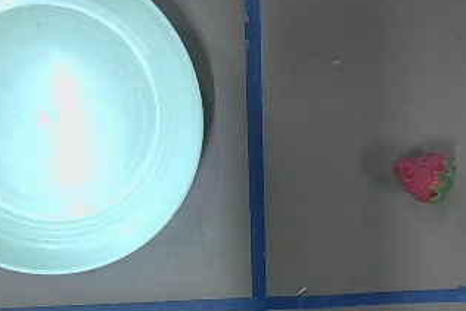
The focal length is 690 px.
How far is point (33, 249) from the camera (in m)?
0.449
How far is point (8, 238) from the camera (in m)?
0.450
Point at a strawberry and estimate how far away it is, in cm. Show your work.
Location: (426, 174)
Opposite edges: (400, 178), (451, 178)
Apparent size = 451 - 400 = 51 px
True size ~ 3.1 cm
Depth = focal length * true size / apparent size = 690 * 3.1 / 51 = 41.9 cm
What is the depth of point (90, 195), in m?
0.449
